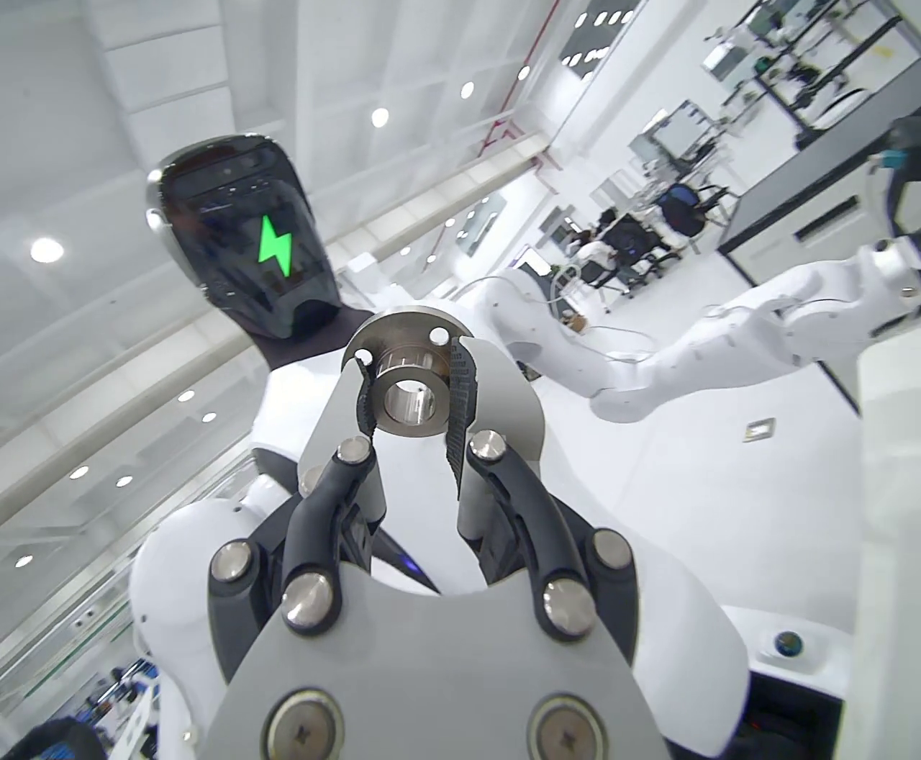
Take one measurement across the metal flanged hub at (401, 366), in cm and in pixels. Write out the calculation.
Real span ~ 5.1 cm
Edges: (384, 430), (418, 305)
Apparent span = sqrt((418 - 384)**2 + (430 - 305)**2) = 130 px
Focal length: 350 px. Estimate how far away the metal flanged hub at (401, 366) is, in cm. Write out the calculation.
Depth = focal length * real span / apparent span = 350 * 5.1 / 130 = 13.7 cm
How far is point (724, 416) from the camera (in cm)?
153.8
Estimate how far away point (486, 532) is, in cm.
9.1
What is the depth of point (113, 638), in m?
4.231
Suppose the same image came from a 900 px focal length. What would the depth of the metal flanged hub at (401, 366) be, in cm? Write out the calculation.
Depth = focal length * real span / apparent span = 900 * 5.1 / 130 = 35.3 cm
